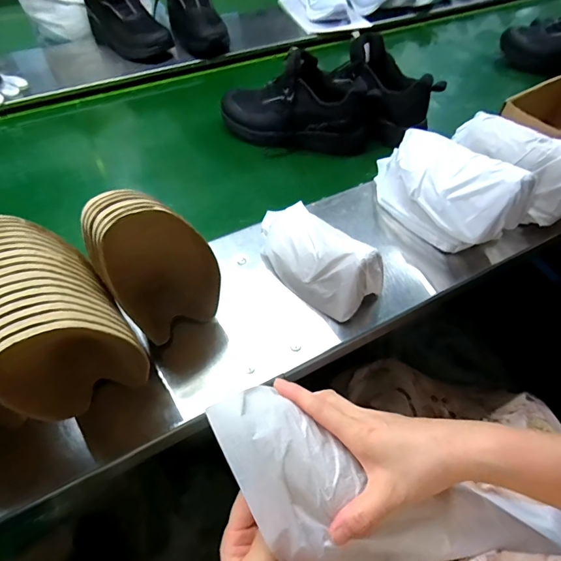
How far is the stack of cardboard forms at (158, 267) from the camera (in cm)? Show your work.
Edges: (107, 191), (199, 321)
True size ≈ 17.3 cm
Size in the image = √((199 - 107)² + (321 - 191)²) = 159 px
Focal length ≈ 370 px
Depth = focal length × true size / size in the image = 370 × 17.3 / 159 = 40.3 cm
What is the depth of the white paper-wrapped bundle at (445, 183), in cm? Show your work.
Edges: (376, 162), (521, 222)
True size ≈ 23.1 cm
Size in the image = √((521 - 376)² + (222 - 162)²) = 157 px
Depth = focal length × true size / size in the image = 370 × 23.1 / 157 = 54.4 cm
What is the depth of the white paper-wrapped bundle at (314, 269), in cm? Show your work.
Edges: (263, 218), (380, 292)
True size ≈ 18.6 cm
Size in the image = √((380 - 263)² + (292 - 218)²) = 138 px
Depth = focal length × true size / size in the image = 370 × 18.6 / 138 = 49.9 cm
